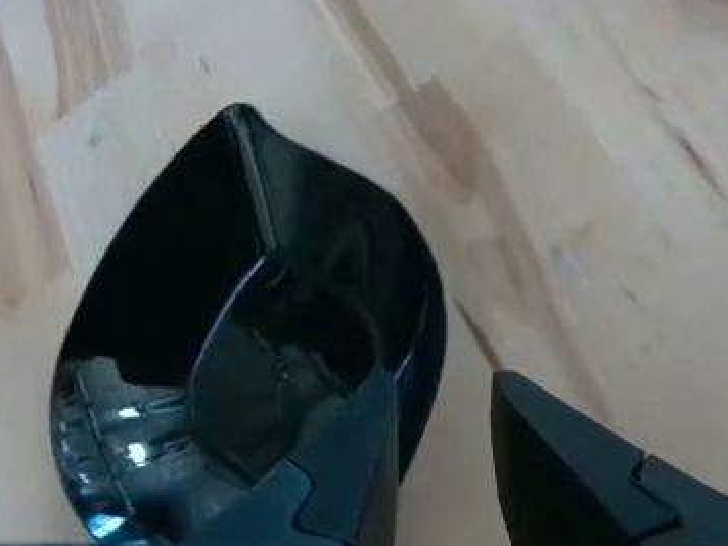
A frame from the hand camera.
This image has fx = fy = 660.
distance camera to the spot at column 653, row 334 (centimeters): 12
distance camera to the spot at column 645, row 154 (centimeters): 13
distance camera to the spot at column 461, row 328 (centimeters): 14
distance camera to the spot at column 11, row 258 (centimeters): 20
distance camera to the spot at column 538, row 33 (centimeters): 15
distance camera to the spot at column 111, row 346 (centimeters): 15
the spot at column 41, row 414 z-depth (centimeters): 18
